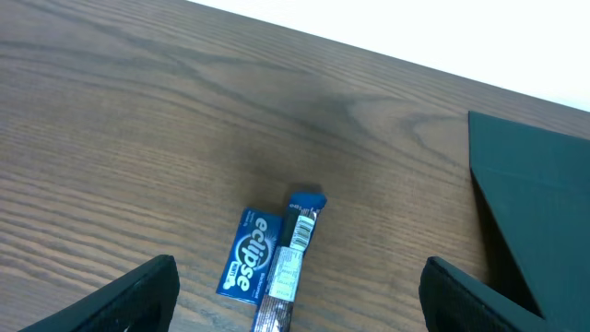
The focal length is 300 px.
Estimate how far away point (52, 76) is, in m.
0.325
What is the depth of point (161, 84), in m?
0.338
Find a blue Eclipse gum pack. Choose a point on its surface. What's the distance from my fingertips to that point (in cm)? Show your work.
Where the fingertips would meet: pixel (294, 272), depth ≈ 9.5 cm
Blue Eclipse gum pack: pixel (242, 281), depth ≈ 24.9 cm
Forward = object depth − fingertip depth = 24.9 − 9.5 = 15.4 cm
Right of the fingertips ≈ -4.5 cm
Down from the fingertips ≈ 6.2 cm
Total distance = √(forward² + right² + down²) = √(15.4² + (-4.5)² + 6.2²) = 17.2 cm
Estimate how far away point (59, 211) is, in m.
0.274
